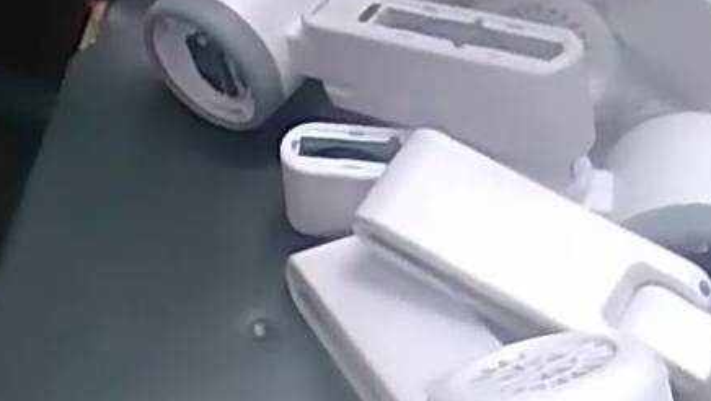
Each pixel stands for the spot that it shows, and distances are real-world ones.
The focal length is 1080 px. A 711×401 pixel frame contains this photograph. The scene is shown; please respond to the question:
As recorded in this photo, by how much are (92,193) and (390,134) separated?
112 mm

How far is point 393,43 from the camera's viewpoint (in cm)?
34.5

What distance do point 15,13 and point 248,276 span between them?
538mm

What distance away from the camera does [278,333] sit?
36.5 cm

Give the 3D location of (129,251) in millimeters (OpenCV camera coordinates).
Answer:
(-81, 18, 387)

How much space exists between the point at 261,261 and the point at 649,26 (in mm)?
156

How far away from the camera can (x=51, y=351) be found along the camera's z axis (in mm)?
371

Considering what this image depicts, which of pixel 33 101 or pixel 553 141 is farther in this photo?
pixel 33 101

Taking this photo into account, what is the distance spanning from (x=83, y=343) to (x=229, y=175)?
7.9 centimetres

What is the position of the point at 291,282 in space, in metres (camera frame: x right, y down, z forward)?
(-0.022, 0.028, 0.362)

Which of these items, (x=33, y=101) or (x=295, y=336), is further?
(x=33, y=101)

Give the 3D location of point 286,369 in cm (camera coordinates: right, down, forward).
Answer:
(-2.3, 5.7, 36.1)

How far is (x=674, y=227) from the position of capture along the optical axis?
33.7cm

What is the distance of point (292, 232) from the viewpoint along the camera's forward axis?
382mm

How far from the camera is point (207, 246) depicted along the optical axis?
1.277 feet

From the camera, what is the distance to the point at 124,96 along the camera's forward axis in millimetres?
404

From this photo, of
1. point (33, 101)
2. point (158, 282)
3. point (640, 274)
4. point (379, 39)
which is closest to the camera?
point (640, 274)

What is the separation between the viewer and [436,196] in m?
0.333

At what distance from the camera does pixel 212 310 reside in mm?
376

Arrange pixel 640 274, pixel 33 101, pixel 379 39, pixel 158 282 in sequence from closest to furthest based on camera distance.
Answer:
1. pixel 640 274
2. pixel 379 39
3. pixel 158 282
4. pixel 33 101

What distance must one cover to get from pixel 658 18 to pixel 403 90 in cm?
8.7

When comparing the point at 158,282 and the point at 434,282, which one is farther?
the point at 158,282
